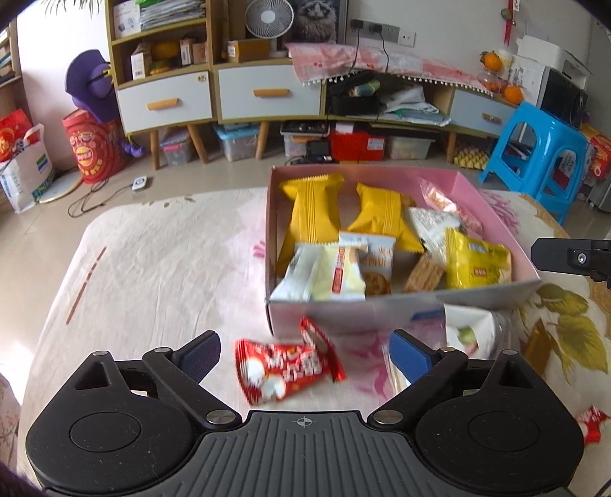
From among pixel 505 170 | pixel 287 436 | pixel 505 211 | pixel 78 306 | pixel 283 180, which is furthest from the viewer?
pixel 505 170

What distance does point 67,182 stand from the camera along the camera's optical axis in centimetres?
102.8

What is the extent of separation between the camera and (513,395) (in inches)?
2.24

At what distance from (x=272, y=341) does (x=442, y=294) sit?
0.444ft

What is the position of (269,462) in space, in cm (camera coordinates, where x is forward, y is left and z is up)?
(4.6, 0.7, -3.8)

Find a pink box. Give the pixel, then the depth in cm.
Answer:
[474, 193], 30.8 cm

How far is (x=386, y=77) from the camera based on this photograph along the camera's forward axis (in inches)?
36.45

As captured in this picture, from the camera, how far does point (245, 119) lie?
946 millimetres

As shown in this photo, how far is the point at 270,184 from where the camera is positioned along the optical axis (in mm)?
295

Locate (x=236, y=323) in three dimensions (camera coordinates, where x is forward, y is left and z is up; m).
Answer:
(0.230, 0.058, -0.049)

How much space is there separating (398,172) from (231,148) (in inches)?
35.74

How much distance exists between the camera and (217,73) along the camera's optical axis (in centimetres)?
79.0

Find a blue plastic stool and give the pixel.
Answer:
[535, 149]

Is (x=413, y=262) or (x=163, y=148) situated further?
(x=163, y=148)

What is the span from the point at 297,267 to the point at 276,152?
1.053 m

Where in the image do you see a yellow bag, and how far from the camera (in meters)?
[477,264], 0.215 meters

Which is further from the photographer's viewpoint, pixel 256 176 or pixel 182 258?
pixel 256 176

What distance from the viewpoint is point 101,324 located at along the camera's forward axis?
0.217 metres

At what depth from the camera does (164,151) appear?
1.016 metres

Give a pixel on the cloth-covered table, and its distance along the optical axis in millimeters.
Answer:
(153,268), 267 millimeters

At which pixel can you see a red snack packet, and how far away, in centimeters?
(285, 365), 18.1 centimeters

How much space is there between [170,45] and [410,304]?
1222mm
